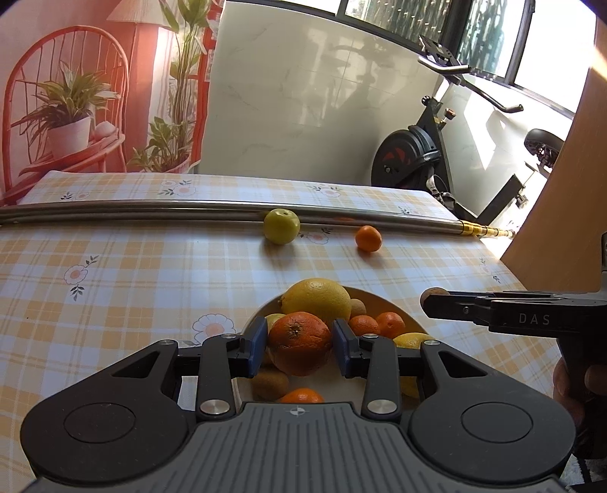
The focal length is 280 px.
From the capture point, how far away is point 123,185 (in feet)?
1.32

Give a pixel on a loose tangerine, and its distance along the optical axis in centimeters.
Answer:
(368,238), 38.7 centimeters

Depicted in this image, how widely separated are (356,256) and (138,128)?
797mm

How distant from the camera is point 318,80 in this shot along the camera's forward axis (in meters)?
1.25

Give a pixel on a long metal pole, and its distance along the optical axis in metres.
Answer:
[151, 208], 0.335 metres

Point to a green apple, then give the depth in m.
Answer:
(281,226), 0.349 m

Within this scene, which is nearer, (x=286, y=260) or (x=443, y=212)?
(x=286, y=260)

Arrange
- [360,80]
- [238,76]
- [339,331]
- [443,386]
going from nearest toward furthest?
1. [443,386]
2. [339,331]
3. [238,76]
4. [360,80]

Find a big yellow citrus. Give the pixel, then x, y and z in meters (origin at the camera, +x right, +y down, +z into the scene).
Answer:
[316, 300], at (0.015, 0.036, 0.235)

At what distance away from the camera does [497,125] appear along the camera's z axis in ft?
3.25

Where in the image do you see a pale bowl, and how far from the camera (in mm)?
[383,301], 288 mm

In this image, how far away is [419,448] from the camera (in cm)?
4.5

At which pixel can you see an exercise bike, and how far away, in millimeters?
[417,158], 1144 millimeters

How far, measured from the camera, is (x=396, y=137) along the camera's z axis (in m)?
1.32

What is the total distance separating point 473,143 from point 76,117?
159.7 cm

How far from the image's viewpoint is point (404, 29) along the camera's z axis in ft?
4.02

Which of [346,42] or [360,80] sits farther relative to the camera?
[360,80]

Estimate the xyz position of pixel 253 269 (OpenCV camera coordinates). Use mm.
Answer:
(-52, 15, 324)

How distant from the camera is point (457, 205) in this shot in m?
0.99

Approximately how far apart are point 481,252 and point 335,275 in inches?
14.39

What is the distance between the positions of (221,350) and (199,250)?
25.3cm

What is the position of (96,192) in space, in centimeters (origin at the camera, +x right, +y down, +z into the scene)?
(-32.9, -10.5, 36.9)

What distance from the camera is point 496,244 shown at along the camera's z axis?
0.57 m
